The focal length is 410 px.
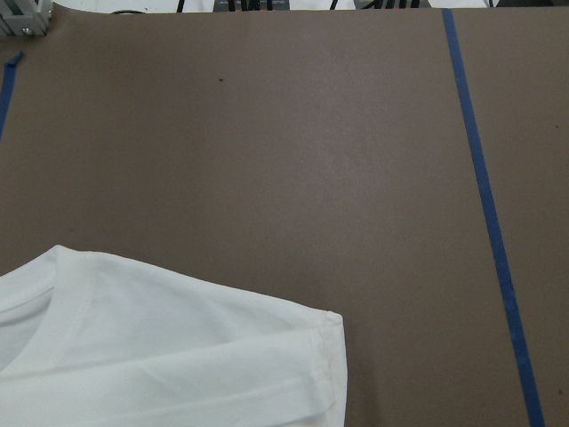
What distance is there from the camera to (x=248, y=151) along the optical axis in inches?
13.29

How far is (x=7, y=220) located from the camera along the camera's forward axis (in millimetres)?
313

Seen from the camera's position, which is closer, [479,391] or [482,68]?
[479,391]

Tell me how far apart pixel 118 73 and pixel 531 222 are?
0.365m

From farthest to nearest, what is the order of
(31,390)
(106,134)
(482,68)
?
(482,68) > (106,134) > (31,390)

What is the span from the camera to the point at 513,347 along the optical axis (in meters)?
0.285

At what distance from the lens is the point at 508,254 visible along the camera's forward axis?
30.9 centimetres

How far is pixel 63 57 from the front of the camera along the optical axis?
36.9 cm

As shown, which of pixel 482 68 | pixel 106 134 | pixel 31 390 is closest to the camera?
pixel 31 390

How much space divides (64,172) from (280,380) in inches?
9.13

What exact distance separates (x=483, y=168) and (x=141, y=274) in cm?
28.0

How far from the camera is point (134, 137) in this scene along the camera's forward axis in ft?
1.118

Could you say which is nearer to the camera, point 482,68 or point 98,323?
point 98,323

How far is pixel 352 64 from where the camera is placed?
1.219ft

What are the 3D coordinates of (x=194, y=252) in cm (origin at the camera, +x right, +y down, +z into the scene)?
(-6.8, 3.0, 30.6)

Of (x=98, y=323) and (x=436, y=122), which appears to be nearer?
(x=98, y=323)

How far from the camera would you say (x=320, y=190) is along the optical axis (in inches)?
12.81

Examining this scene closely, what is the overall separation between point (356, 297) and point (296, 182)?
0.100 m

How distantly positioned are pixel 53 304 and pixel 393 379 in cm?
24.1

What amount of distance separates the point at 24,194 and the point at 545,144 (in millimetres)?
425

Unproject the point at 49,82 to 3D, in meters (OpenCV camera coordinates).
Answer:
(-0.207, -0.114, 0.359)

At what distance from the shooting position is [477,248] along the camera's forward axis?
0.310 m

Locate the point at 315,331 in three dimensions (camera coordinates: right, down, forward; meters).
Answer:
(0.020, 0.082, 0.281)
